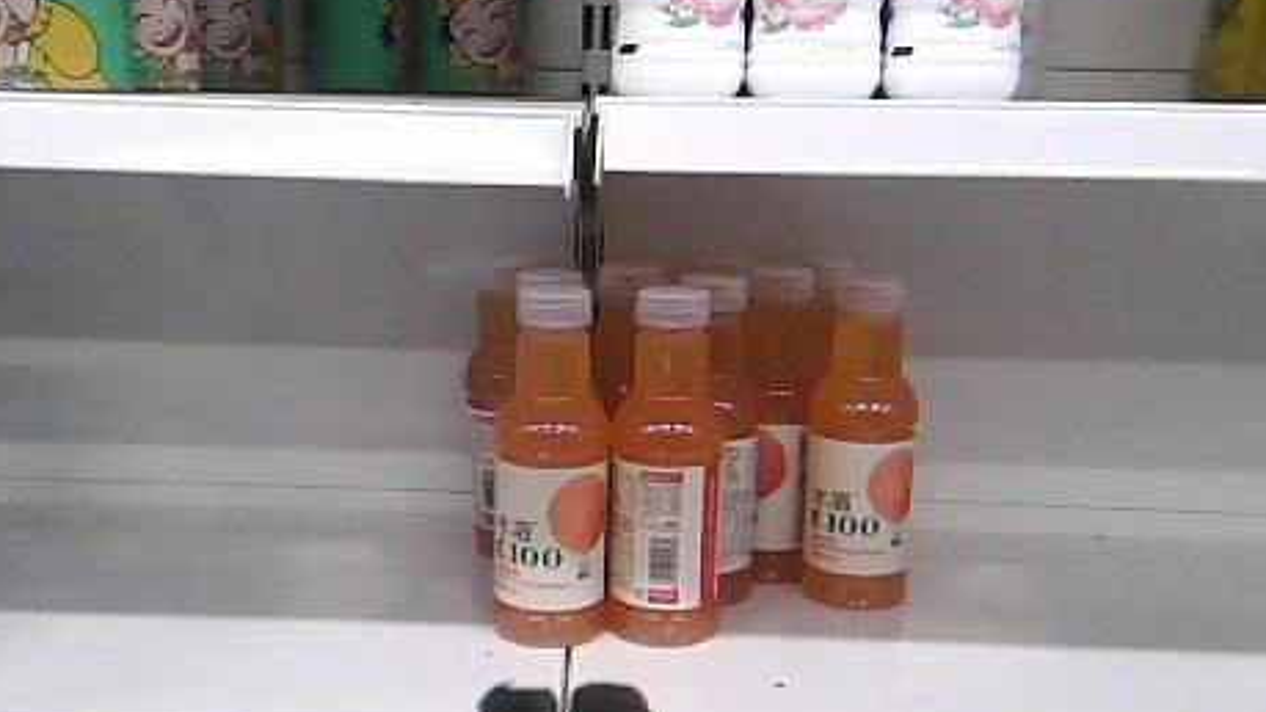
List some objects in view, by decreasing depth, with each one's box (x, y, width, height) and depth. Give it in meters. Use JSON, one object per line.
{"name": "orange bottle", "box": [747, 265, 67, 317], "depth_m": 0.826}
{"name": "orange bottle", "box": [800, 276, 118, 334], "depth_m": 0.788}
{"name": "orange bottle", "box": [681, 270, 80, 337], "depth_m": 0.783}
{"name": "orange bottle", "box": [607, 287, 118, 359], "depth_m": 0.730}
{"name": "orange bottle", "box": [494, 284, 116, 365], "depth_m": 0.725}

